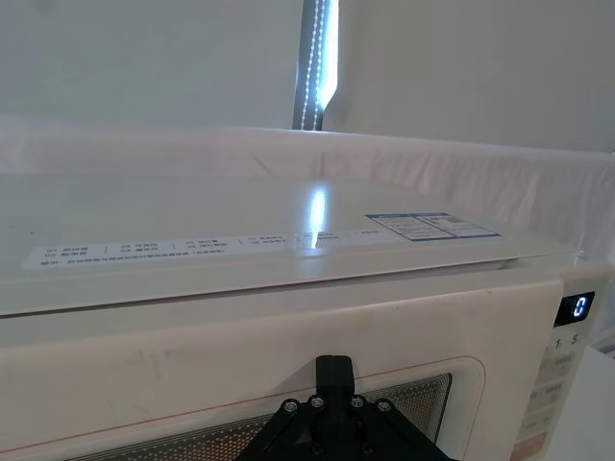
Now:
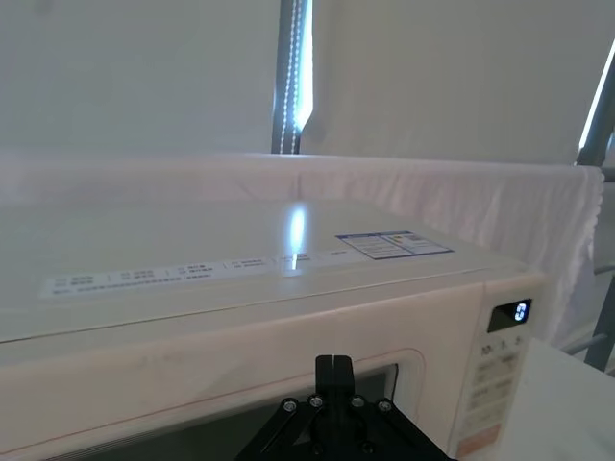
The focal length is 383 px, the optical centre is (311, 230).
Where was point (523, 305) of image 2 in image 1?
[583, 299]
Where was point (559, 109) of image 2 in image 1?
[601, 93]
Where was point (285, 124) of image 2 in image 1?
[307, 102]
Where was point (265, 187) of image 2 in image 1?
[286, 165]
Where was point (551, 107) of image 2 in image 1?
[592, 90]
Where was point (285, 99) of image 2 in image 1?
[308, 75]
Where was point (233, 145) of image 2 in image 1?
[253, 123]
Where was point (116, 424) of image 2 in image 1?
[104, 425]
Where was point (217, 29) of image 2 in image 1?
out of view
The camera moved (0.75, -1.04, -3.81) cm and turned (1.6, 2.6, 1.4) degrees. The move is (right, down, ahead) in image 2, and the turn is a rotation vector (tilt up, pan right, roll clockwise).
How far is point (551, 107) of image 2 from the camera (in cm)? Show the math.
Same point in image 1: (592, 90)
Lens distortion: small
Corrected for the turn = (592, 90) rotated by (-1.6, -2.6, -1.4) degrees = (560, 100)
Parallax in x = 560 - 551 = 9 px, too small to triangulate
Depth ≈ 126.9 cm
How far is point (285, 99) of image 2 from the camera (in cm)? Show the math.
Same point in image 1: (308, 75)
Lens distortion: small
Corrected for the turn = (308, 75) rotated by (-1.6, -2.6, -1.4) degrees = (287, 87)
Parallax in y = 87 - 99 = -12 px
Pixels from centre = 87 - 230 = -143 px
Depth = (focal length × move down - pixels from centre × move ahead) / parallax = (383 × (-1.04) - (-143) × (-3.81)) / (-12) = (-398.32 - 544.83) / (-12) = -943.15 / (-12) = 78.6 cm
